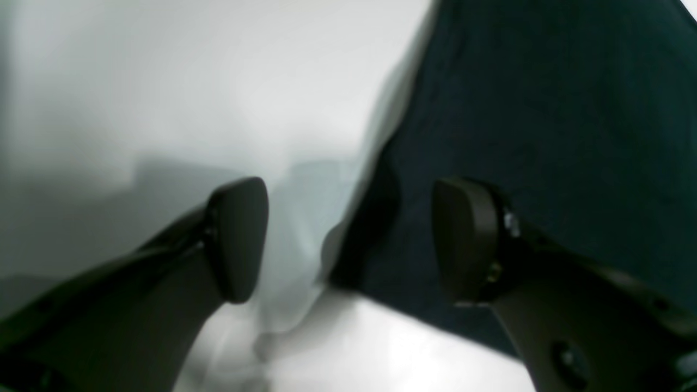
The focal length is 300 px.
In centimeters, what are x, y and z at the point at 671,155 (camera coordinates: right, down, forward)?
(23.4, -3.2, 21.4)

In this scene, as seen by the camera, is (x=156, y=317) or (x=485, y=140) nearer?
(x=156, y=317)

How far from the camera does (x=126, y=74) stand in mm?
125

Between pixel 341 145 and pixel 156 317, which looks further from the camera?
pixel 341 145

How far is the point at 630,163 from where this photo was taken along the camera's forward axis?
0.21 meters

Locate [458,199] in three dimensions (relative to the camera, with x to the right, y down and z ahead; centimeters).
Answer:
(2.9, 0.0, 8.3)

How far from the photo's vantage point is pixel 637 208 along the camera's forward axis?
20.2 cm

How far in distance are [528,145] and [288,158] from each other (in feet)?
0.49

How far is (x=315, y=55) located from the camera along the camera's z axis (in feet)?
0.48

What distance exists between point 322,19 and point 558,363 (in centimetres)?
16.4

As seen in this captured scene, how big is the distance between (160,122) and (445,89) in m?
0.15

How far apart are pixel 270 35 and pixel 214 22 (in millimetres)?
25

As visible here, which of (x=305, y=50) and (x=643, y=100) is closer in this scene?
(x=305, y=50)

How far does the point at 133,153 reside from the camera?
12.5cm

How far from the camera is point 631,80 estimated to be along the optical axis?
212mm

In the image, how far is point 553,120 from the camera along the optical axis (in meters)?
0.19

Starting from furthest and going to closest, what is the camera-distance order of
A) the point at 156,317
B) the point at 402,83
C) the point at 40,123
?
the point at 402,83 → the point at 40,123 → the point at 156,317

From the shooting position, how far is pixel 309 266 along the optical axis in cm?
14.2

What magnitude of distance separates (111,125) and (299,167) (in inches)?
3.13

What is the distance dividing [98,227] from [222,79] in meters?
0.08

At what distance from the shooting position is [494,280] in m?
0.08

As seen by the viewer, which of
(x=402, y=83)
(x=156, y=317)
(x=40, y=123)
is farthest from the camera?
(x=402, y=83)

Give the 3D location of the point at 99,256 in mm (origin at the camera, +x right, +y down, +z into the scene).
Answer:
(-105, 24, 121)
